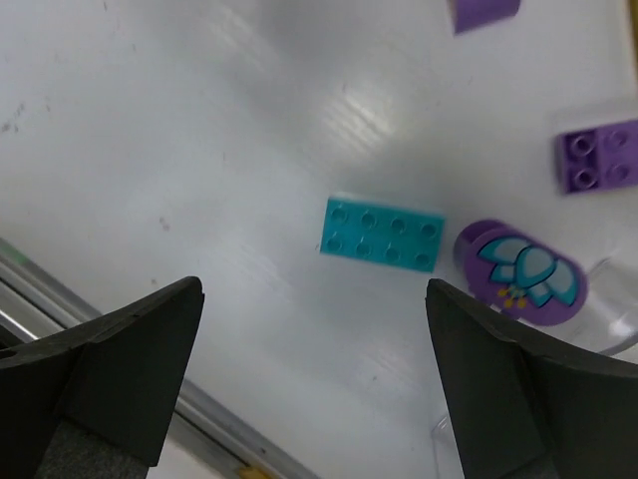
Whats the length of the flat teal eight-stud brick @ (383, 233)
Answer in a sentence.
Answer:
From one end to the other, the flat teal eight-stud brick @ (383, 233) is roughly 2.5 inches.
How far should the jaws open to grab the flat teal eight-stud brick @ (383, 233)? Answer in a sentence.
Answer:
The estimated width of the flat teal eight-stud brick @ (383, 233) is 1.2 inches.
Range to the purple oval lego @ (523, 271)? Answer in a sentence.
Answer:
The range from the camera to the purple oval lego @ (523, 271) is 7.5 inches.
